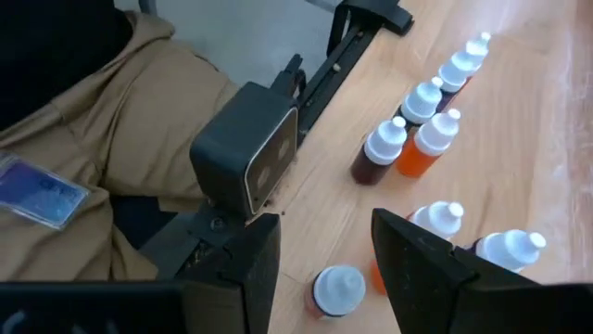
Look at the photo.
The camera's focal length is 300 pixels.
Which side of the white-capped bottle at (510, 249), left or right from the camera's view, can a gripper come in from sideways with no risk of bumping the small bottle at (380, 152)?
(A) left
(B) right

B

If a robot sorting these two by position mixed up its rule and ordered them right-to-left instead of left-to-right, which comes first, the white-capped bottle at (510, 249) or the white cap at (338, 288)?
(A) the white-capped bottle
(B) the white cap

A

